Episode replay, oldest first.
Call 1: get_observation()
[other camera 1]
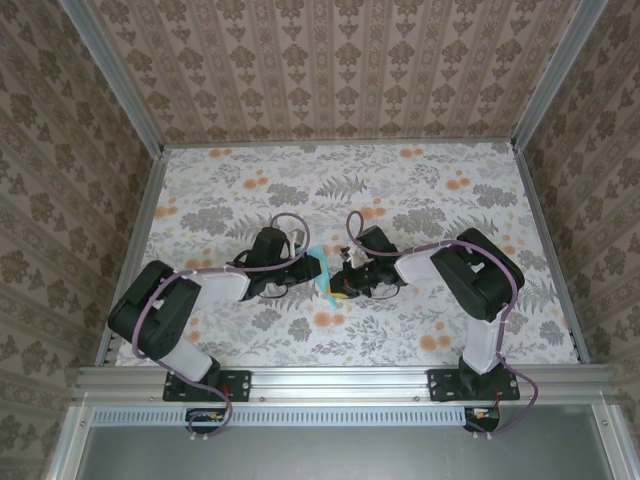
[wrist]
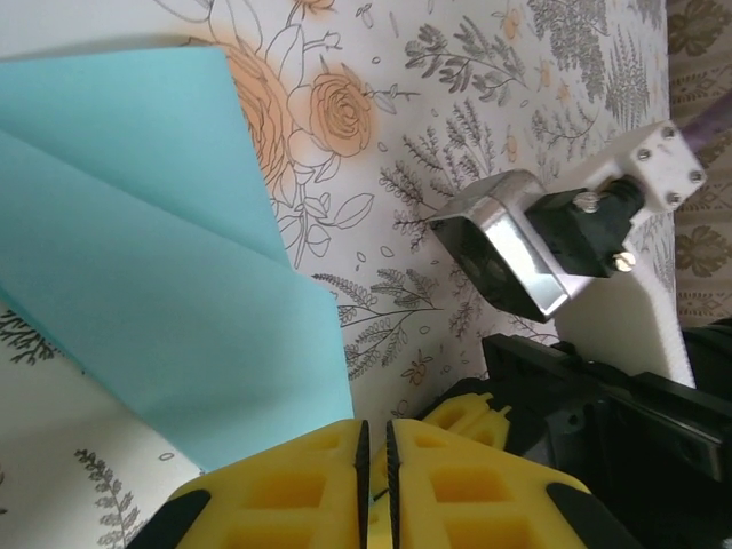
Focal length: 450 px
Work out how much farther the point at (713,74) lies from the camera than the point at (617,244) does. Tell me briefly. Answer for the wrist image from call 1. Close to 42.8 cm.
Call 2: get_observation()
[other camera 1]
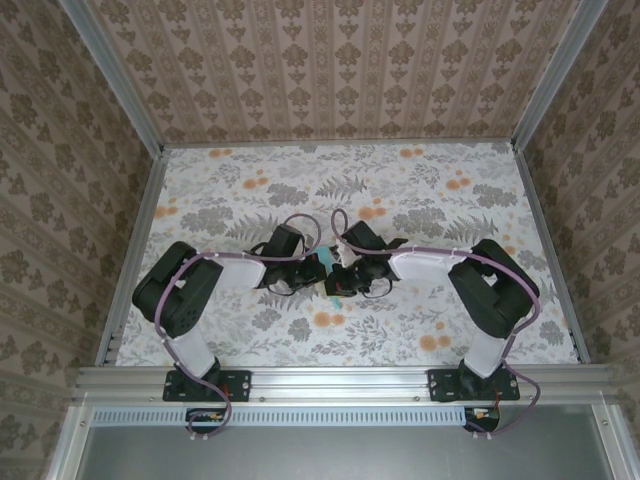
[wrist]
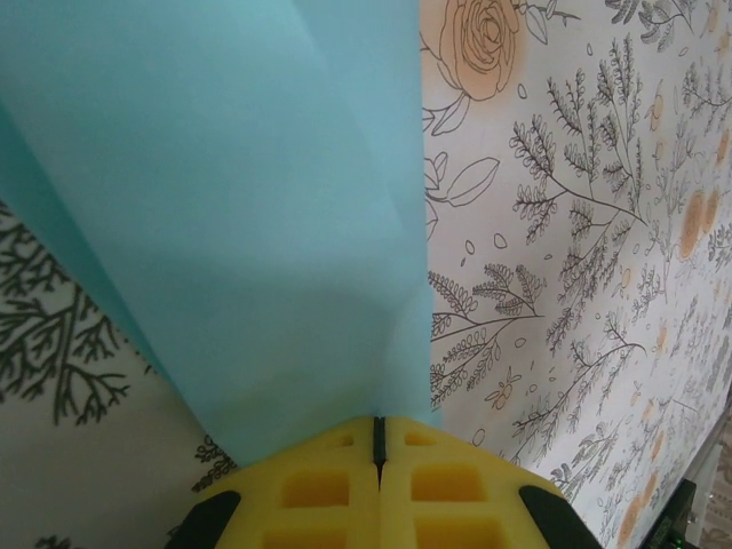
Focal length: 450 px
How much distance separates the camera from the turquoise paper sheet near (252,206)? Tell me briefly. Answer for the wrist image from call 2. Roughly 6.4 cm.
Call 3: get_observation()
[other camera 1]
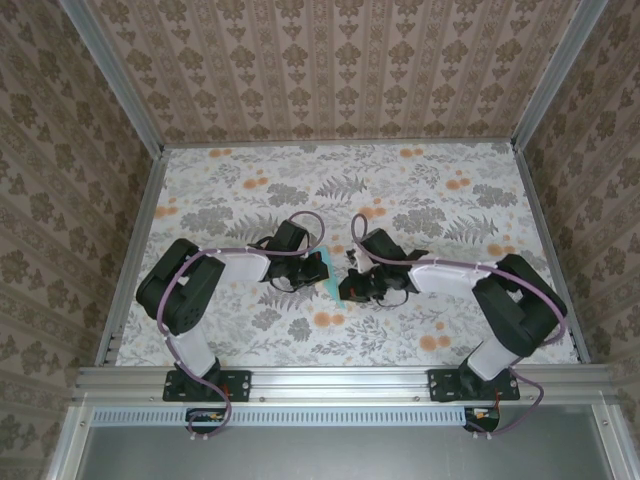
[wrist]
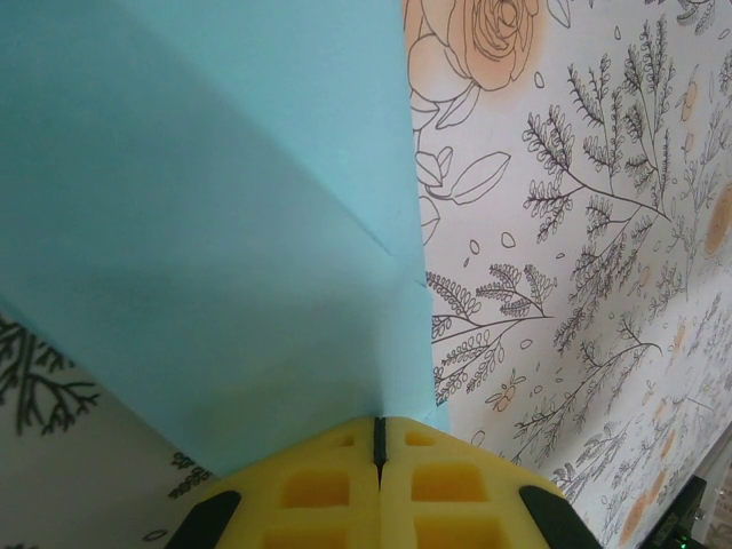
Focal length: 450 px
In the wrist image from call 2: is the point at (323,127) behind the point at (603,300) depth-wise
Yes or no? no
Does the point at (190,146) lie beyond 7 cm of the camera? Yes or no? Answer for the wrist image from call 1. yes
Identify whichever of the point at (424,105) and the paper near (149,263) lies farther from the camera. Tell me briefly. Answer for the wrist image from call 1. Farther: the point at (424,105)
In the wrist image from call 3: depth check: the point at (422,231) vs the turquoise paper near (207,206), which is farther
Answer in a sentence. I'd go with the point at (422,231).
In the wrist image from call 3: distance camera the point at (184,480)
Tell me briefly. Somewhere near 6.9 cm.
